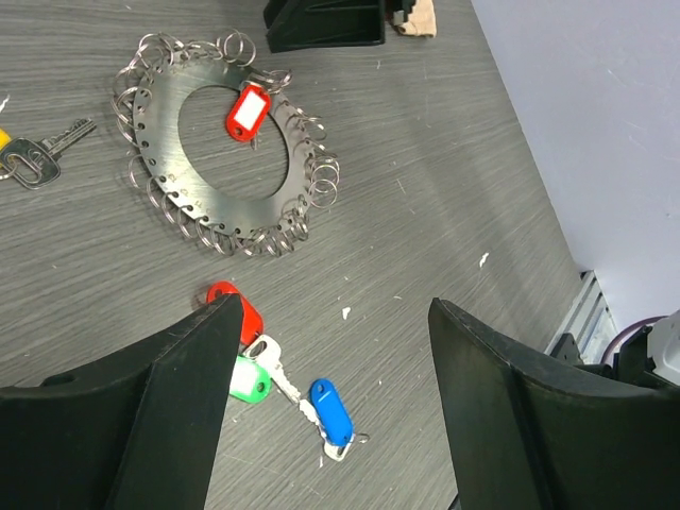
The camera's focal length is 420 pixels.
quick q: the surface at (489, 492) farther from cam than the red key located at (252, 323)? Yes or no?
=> No
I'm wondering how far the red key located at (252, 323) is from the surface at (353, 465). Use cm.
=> About 12.9 centimeters, straight-line.
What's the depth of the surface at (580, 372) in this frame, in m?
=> The camera is 0.084 meters from the surface at (580, 372).
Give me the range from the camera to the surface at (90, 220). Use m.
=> 0.219 meters.
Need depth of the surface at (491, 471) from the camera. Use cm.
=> Around 8.8 centimeters.
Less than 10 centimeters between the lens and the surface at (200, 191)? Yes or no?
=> No
